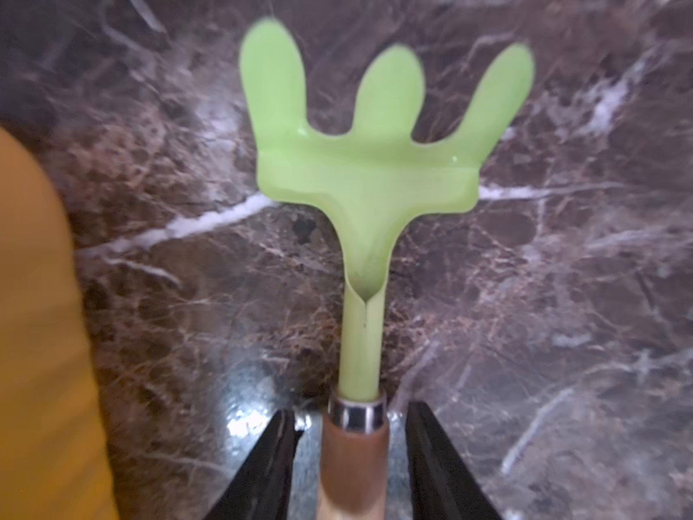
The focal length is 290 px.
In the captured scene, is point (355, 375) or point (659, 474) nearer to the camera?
point (355, 375)

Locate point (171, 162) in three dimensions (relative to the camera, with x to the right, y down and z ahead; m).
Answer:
(-0.058, -0.030, 0.095)

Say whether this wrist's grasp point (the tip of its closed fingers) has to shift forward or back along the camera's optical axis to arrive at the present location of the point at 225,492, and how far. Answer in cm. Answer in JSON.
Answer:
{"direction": "back", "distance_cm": 2.9}

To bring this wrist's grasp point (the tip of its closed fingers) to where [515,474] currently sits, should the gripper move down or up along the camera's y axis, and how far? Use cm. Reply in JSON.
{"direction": "down", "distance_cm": 2.9}

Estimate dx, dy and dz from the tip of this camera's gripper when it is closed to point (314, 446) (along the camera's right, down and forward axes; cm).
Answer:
(-1.6, 1.5, 1.6)

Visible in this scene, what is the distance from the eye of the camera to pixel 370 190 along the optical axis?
0.307ft

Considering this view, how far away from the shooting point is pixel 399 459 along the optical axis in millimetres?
113

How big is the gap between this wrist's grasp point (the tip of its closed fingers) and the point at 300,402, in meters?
0.025

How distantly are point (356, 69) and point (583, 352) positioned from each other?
0.127 meters

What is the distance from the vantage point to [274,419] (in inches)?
3.44

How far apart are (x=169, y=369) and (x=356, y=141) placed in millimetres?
98

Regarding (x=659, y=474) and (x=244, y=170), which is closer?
(x=244, y=170)

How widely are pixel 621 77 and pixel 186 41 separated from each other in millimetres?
144

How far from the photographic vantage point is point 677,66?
3.97 inches

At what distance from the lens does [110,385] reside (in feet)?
0.336

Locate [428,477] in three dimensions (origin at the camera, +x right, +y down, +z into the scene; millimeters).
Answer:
(21, 52, 74)

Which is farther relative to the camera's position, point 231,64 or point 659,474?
point 659,474

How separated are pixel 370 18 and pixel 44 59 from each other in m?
0.102

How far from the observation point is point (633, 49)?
99 mm

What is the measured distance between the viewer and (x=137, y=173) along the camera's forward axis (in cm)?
9.5

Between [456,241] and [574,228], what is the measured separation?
0.043 metres

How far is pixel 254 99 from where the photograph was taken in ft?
0.252

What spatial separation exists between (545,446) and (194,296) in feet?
0.475

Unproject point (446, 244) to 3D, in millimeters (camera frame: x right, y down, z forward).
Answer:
(35, -5, 104)

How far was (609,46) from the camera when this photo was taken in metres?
0.099
